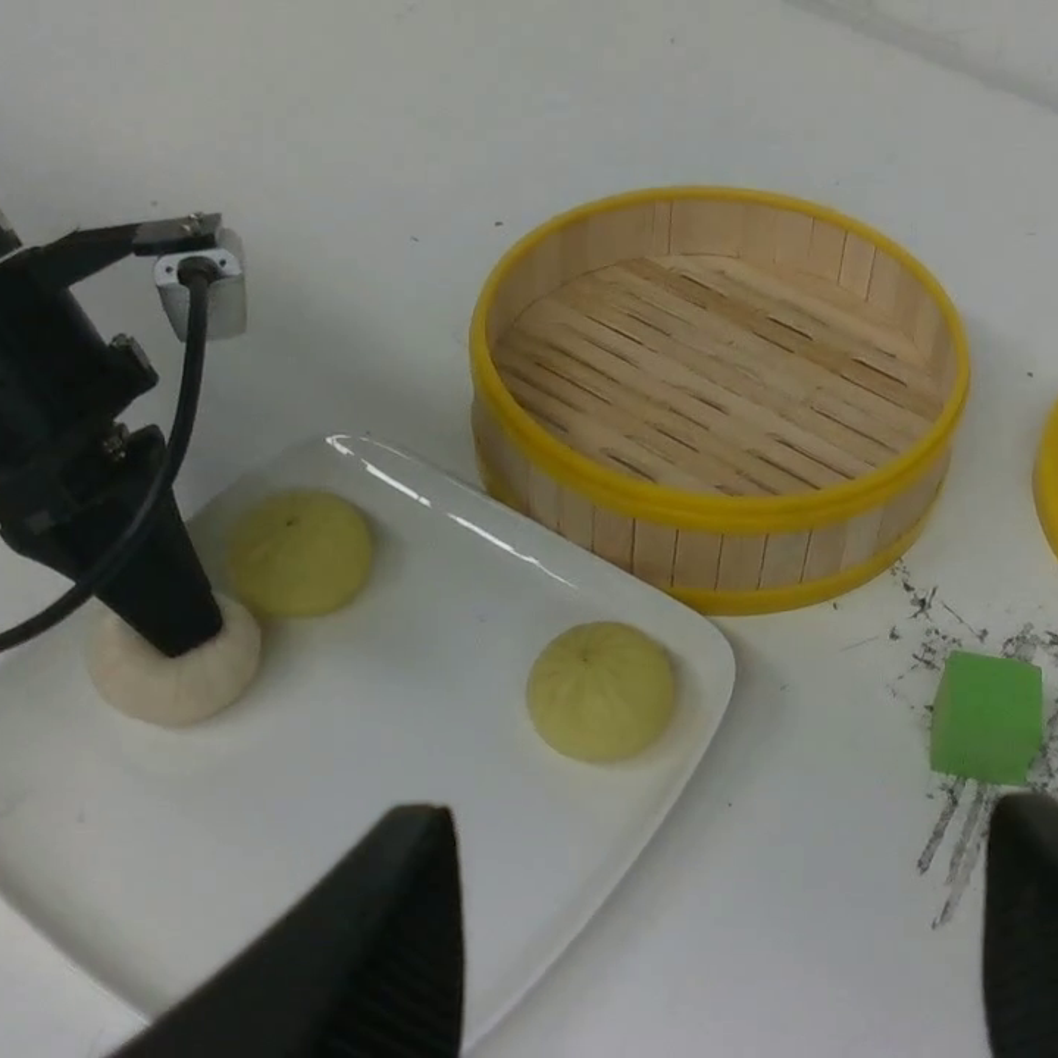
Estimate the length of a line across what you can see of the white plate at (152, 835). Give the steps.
True size ≈ 23.5 cm
Opposite edges: (113, 991), (524, 518)
Size in pixels = √((524 - 113)² + (991 - 518)²) = 627 px
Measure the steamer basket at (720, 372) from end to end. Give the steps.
True size ≈ 22.4 cm
Opposite edges: (493, 273), (936, 494)
Size in pixels = √((936 - 493)² + (494 - 273)²) = 495 px
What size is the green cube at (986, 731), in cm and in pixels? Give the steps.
True size ≈ 4.8 cm
Opposite edges: (980, 781), (997, 657)
Size in pixels = √((997 - 980)² + (781 - 657)²) = 125 px
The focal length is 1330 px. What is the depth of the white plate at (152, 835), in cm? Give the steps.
Distance = focal length × true size / size in pixels = 1330 × 23.5 / 627 = 49.8 cm
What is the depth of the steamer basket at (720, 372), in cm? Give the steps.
Distance = focal length × true size / size in pixels = 1330 × 22.4 / 495 = 60.2 cm
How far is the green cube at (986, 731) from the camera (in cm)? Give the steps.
Distance = focal length × true size / size in pixels = 1330 × 4.8 / 125 = 51.1 cm
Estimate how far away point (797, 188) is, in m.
0.777
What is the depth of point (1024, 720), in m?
0.493
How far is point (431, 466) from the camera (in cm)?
58.0
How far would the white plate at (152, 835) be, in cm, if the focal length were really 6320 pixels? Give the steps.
Distance = focal length × true size / size in pixels = 6320 × 23.5 / 627 = 236.9 cm
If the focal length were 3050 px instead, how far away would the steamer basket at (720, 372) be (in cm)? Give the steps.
Distance = focal length × true size / size in pixels = 3050 × 22.4 / 495 = 138.0 cm
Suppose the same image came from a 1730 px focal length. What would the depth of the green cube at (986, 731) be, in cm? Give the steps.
Distance = focal length × true size / size in pixels = 1730 × 4.8 / 125 = 66.4 cm
